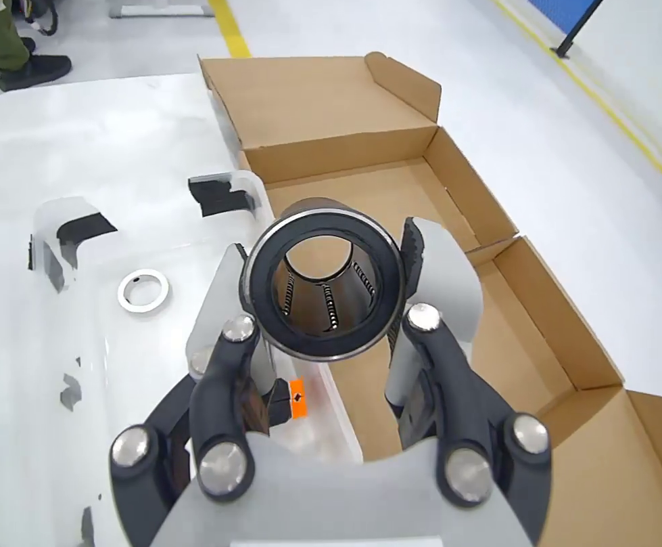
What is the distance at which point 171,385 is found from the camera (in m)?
0.330

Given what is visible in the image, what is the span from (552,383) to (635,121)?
8.805 ft

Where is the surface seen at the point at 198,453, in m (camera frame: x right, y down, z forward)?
(-0.026, 0.035, 0.067)

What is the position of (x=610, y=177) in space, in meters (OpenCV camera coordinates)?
(1.561, -0.533, 1.634)

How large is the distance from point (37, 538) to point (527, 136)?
2.125 metres

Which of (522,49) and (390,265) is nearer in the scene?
(390,265)

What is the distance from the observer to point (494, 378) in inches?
15.42

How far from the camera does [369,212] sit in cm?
46.6

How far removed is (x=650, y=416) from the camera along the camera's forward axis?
0.325m

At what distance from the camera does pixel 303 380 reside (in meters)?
0.317

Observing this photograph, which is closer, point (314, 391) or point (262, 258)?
point (262, 258)

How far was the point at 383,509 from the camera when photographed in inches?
2.22

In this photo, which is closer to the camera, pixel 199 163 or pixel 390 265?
pixel 390 265

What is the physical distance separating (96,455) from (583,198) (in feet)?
6.517

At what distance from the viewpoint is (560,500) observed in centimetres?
28.9

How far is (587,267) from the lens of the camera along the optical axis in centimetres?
132.8

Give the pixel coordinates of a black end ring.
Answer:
(326,283)

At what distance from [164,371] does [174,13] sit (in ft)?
6.430
